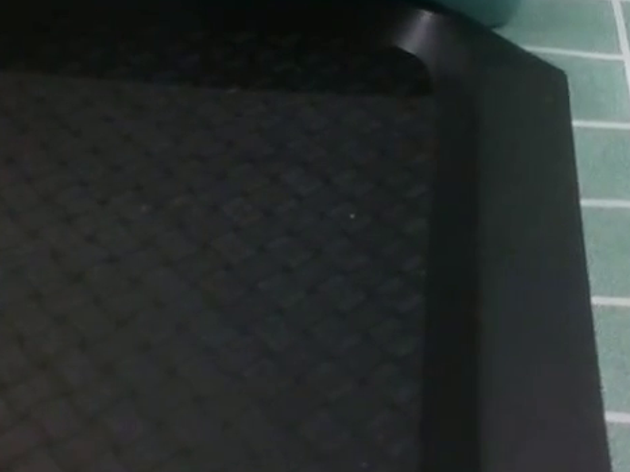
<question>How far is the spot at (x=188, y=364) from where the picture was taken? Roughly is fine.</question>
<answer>27 cm.</answer>
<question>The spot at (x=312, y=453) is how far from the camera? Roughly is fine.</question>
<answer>24 cm.</answer>
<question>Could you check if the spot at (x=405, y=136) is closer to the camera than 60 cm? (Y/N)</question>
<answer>Y.</answer>
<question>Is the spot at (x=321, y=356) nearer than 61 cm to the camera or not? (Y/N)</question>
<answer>Y.</answer>
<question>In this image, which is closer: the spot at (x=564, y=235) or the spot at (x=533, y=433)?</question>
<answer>The spot at (x=533, y=433).</answer>
